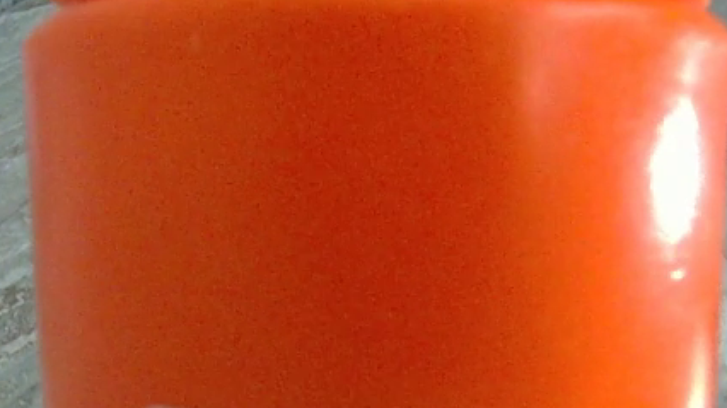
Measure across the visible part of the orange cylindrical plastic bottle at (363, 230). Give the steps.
True span: about 5.5 cm
Edge pixels: (34, 230), (721, 230)
Span in pixels = 721 - 34 = 687 px
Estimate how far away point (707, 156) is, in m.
0.051
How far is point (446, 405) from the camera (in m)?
0.045
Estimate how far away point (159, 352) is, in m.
0.048
